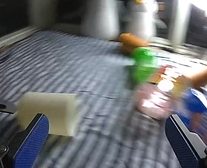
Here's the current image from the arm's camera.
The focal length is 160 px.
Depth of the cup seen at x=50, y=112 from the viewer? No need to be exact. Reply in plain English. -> Estimated at 25 centimeters.
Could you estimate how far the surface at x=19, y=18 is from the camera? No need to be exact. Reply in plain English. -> Approximately 76 centimeters.
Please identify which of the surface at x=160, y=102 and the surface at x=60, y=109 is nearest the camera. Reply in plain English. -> Going with the surface at x=60, y=109.
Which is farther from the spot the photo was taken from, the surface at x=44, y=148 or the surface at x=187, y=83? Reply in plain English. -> The surface at x=187, y=83 is further away.
